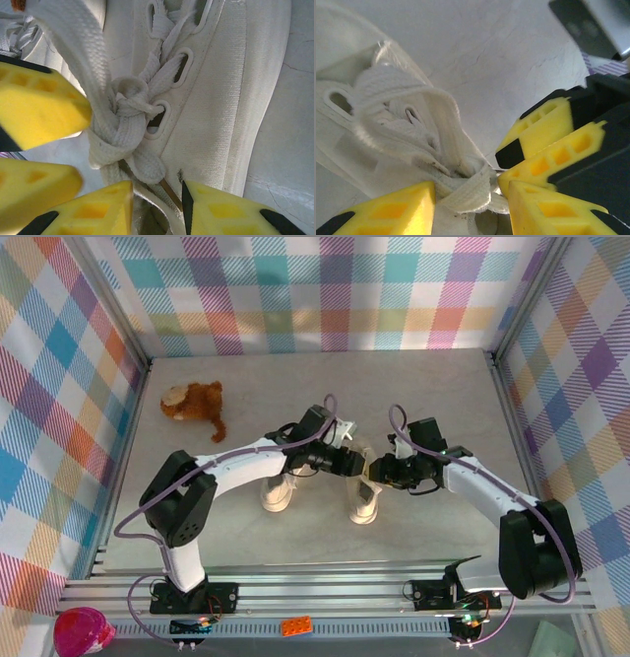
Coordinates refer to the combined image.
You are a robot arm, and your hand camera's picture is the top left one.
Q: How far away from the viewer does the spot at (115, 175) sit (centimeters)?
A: 10.1 centimeters from the camera.
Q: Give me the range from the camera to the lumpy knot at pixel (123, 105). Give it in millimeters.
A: Around 100 millimeters.
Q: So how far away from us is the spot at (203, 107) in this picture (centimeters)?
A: Maybe 10.7 centimeters.
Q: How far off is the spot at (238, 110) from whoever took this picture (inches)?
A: I'd estimate 4.2 inches.
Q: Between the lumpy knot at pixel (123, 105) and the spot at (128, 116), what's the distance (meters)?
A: I get 0.006 meters.
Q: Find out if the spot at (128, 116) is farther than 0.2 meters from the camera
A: no
